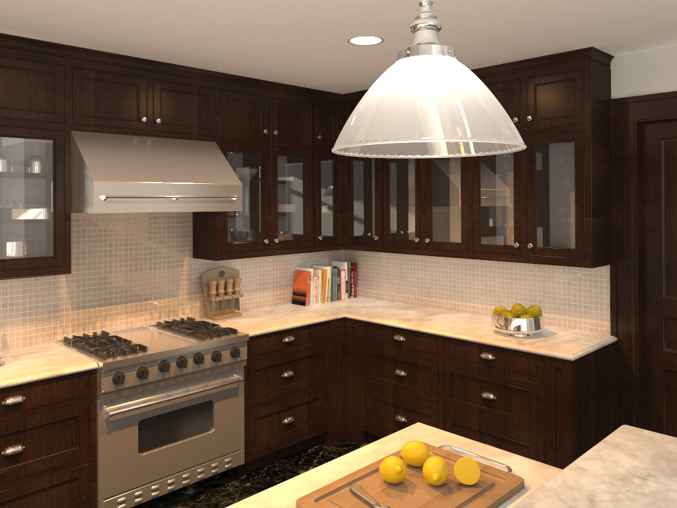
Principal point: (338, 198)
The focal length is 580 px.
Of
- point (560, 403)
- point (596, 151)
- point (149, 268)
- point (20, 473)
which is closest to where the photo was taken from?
point (20, 473)

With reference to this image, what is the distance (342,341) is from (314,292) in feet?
1.75

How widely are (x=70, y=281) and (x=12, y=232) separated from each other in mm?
585

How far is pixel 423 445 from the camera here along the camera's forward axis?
1743 mm

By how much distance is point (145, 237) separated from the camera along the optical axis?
12.6ft

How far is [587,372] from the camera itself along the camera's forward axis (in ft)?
10.6

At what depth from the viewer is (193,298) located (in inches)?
161

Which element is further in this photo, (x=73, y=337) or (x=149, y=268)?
(x=149, y=268)

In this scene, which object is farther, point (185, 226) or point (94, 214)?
point (185, 226)

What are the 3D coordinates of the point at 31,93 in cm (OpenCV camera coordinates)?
(-162, -56, 308)

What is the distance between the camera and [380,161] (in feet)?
14.6

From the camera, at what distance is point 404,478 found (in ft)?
5.49

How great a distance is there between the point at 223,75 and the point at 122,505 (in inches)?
102

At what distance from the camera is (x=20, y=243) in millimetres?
3039

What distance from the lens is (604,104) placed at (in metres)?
3.46

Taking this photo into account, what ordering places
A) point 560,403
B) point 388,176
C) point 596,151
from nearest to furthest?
point 560,403 → point 596,151 → point 388,176

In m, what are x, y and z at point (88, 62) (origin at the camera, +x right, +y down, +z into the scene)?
(-1.41, -0.77, 3.29)

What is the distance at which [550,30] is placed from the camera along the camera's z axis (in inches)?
117

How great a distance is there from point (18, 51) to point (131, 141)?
732mm

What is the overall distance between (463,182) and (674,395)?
69.0 inches

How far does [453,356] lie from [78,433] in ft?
7.03

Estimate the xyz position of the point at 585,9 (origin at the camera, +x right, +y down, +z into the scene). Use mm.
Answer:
(1122, -860, 2653)
